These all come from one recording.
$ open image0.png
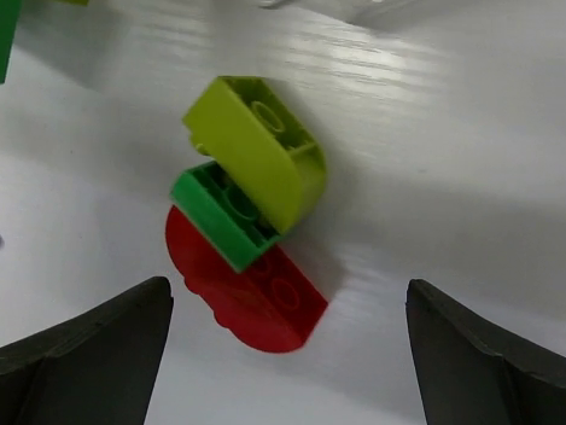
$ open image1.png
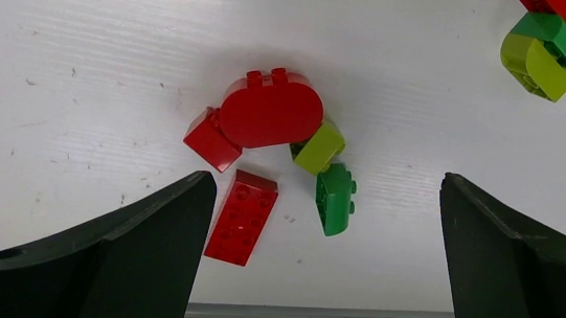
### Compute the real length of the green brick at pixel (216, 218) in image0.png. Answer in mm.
33

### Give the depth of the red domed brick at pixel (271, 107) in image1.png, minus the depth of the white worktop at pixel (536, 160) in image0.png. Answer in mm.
102

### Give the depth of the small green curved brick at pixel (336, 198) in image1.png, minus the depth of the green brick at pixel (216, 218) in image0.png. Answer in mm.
125

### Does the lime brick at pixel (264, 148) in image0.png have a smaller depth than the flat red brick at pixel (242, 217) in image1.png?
Yep

